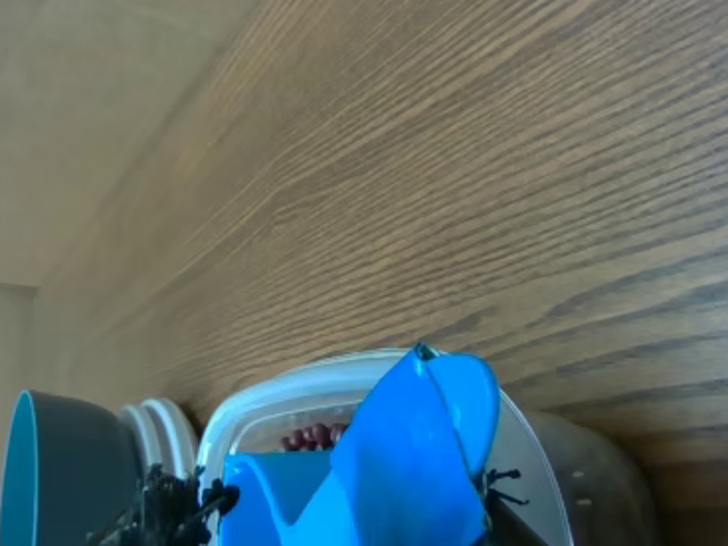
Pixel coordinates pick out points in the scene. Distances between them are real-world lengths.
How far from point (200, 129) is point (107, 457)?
10.15 inches

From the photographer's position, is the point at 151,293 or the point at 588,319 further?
the point at 151,293

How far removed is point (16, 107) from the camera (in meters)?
0.557

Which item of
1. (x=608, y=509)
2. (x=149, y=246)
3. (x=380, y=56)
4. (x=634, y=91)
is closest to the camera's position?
(x=608, y=509)

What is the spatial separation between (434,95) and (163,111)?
38.2cm

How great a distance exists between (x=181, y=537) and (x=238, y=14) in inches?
17.24

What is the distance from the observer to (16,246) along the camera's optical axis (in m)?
0.896

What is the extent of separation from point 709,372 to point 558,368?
45mm

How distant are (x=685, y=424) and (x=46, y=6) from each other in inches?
18.25

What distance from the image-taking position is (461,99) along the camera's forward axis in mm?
255

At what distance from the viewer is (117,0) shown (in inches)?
17.15

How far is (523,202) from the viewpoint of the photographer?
22.2 centimetres

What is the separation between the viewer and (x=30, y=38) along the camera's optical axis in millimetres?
467

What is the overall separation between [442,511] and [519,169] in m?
0.167

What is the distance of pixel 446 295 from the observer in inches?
9.77

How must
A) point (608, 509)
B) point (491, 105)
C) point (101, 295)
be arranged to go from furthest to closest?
point (101, 295) → point (491, 105) → point (608, 509)

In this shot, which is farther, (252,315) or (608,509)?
(252,315)

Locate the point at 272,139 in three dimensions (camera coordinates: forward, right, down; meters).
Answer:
(0.389, -0.056, -0.081)

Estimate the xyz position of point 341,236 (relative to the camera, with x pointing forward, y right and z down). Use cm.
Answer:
(31.3, -1.1, -1.8)

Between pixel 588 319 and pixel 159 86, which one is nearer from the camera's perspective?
pixel 588 319

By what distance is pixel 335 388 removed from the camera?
0.170 m

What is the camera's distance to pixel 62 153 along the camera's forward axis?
0.643 m

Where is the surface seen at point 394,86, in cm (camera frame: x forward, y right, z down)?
(29.2, 1.4, -8.5)
